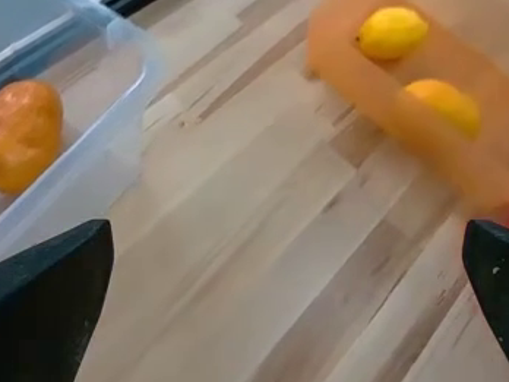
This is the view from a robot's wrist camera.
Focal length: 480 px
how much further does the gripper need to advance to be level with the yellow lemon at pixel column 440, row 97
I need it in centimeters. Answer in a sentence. Along the gripper's pointing direction, the yellow lemon at pixel column 440, row 97 lies ahead of the fingertips by 32.2 centimeters.
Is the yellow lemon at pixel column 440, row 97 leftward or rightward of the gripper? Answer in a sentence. Relative to my fingers, the yellow lemon at pixel column 440, row 97 is on my right.
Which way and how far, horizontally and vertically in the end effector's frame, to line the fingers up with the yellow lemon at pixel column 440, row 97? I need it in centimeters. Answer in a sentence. To line the gripper up with the yellow lemon at pixel column 440, row 97 in its own frame, it should move 15.9 centimeters right and 3.5 centimeters down.
